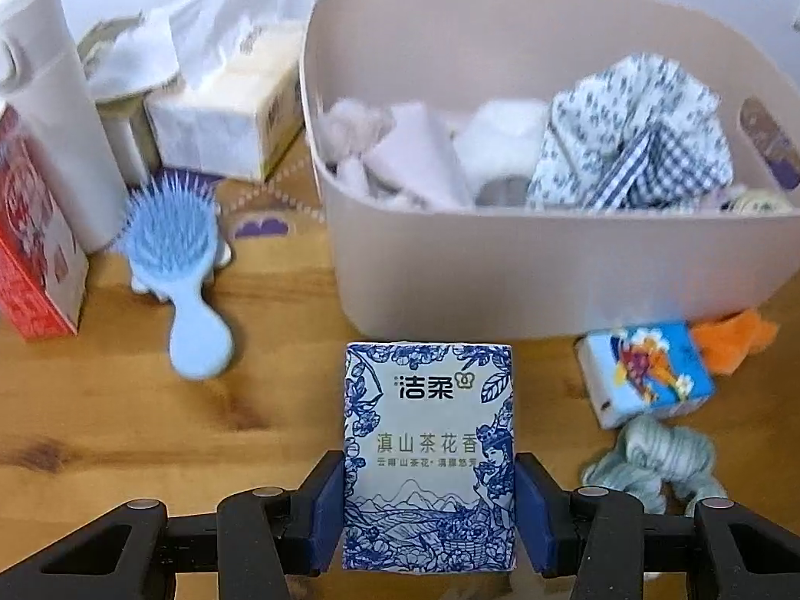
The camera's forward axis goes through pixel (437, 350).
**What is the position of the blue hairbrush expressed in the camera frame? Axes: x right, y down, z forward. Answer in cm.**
(-13.8, -4.0, 29.7)

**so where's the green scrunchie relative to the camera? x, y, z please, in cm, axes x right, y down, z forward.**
(11.1, 6.5, 26.1)

